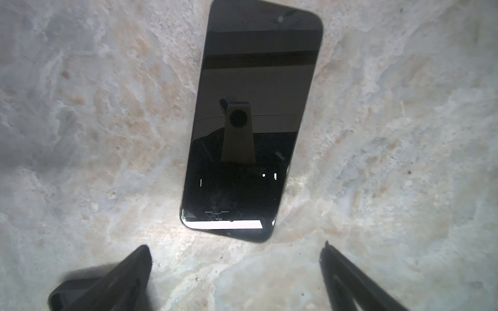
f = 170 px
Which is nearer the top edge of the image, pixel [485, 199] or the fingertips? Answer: Pixel [485, 199] is nearer the top of the image than the fingertips.
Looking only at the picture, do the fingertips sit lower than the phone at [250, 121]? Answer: Yes.
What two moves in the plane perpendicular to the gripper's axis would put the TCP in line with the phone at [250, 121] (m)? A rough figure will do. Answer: In the end effector's frame, pointing the fingers straight at the phone at [250, 121] calls for a shift of 0.01 m to the right and 0.05 m up.
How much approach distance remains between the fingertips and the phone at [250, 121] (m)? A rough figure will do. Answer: Ignoring sideways offset, the phone at [250, 121] is ahead of the fingertips along the approach axis by 0.05 m.
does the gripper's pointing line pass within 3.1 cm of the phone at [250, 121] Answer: no
